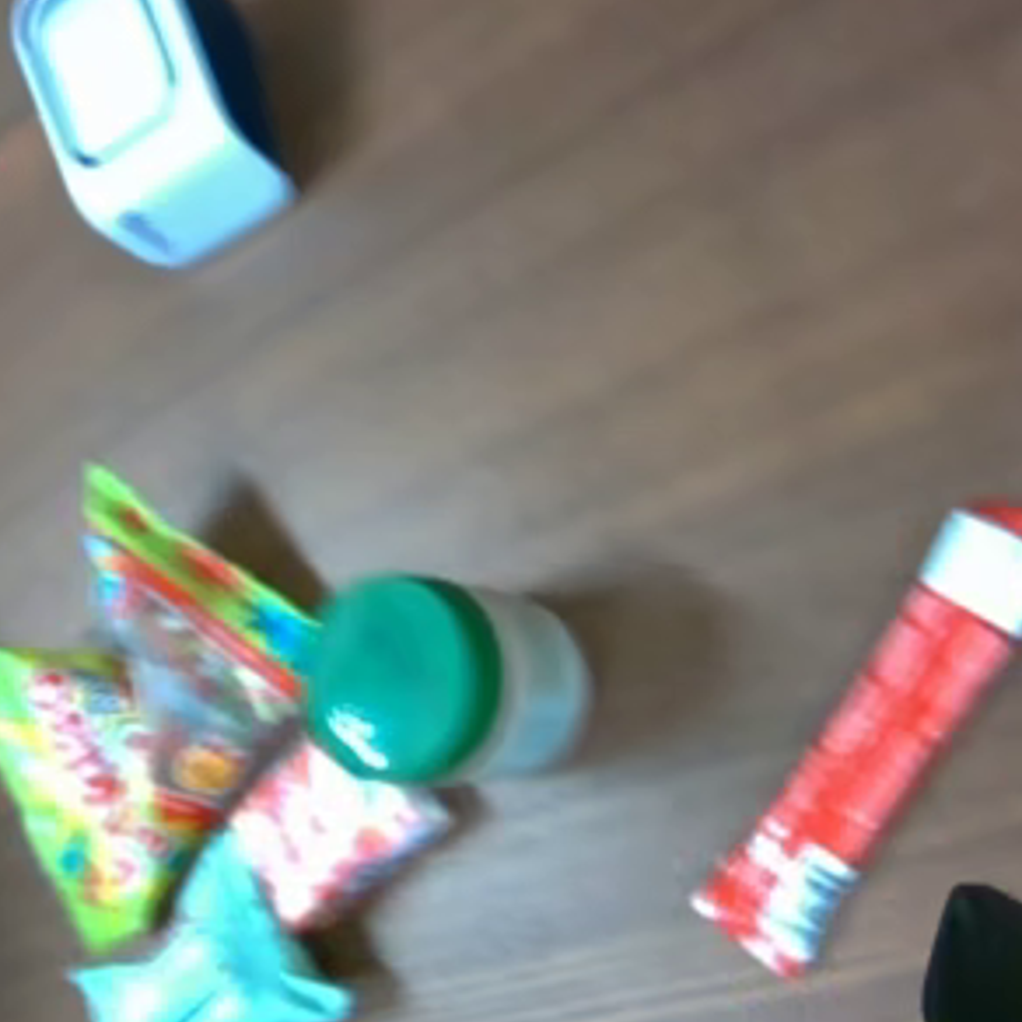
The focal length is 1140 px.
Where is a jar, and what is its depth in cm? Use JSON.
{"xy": [442, 666], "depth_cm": 33.9}
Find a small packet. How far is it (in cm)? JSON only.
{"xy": [327, 824], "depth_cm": 42.2}
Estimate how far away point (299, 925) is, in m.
0.43
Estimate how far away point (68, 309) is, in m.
0.62
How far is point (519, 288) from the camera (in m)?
0.45
